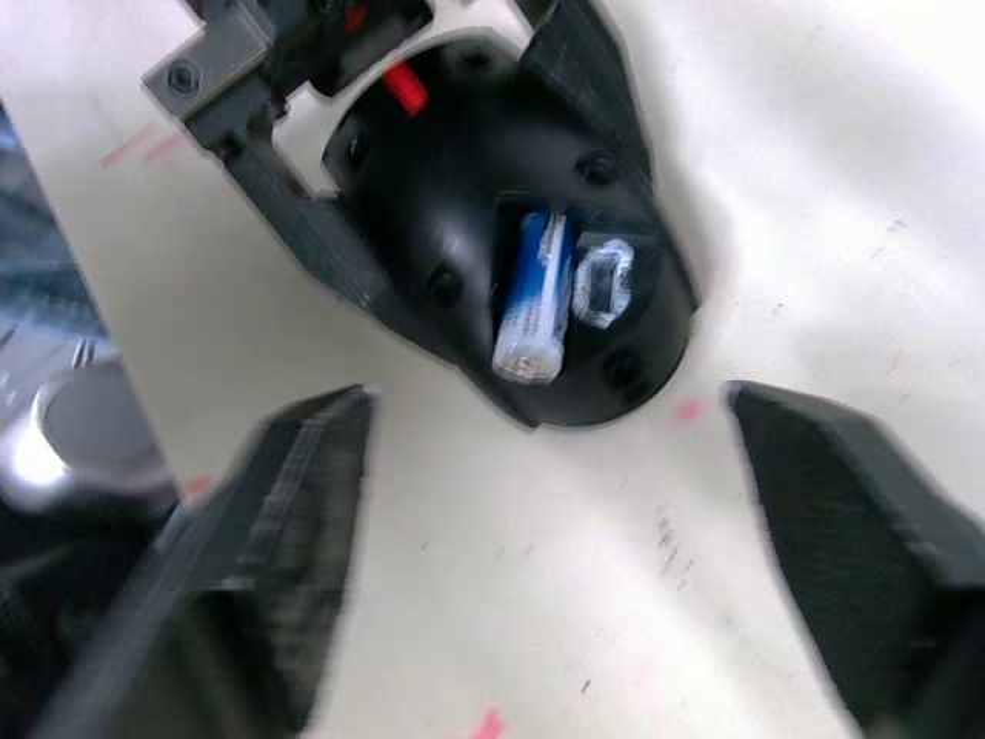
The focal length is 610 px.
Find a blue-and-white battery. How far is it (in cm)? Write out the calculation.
Pixel: (528, 354)
Opposite edges: (523, 384), (552, 214)
Size in the image = √((552 − 523)² + (384 − 214)²) = 172 px
Real size ≈ 3.8 cm
Distance = focal length × real size ÷ size in the image = 610 × 3.8 ÷ 172 = 13.5 cm
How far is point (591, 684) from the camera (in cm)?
13.9
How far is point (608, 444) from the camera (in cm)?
15.0
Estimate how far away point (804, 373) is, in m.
0.143
